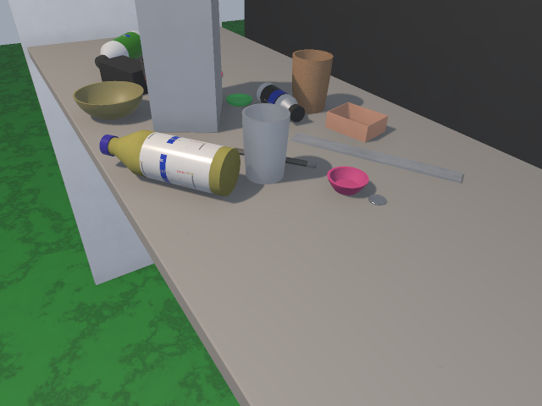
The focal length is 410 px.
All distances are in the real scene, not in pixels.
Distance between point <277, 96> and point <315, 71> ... 3.2 inches
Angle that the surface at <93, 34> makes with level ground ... 90 degrees
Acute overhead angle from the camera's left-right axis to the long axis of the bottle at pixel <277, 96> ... 60 degrees
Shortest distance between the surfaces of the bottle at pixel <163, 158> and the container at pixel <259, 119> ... 0.4 inches
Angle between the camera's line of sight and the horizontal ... 35 degrees
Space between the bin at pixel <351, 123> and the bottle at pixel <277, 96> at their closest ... 1.5 inches
